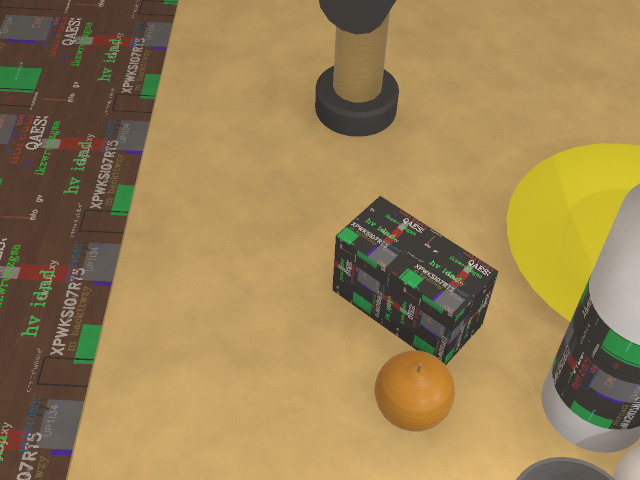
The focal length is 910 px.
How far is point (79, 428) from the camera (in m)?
0.733
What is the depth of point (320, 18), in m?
1.074
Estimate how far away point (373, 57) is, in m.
0.891
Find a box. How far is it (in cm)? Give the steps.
Pixel: (412, 279)
Edges: (338, 234), (480, 325)
Apparent size = √((480 − 338)² + (325 − 234)²) = 169 px
True size ≈ 14.9 cm
Depth = focal length × true size / apparent size = 910 × 14.9 / 169 = 80.2 cm
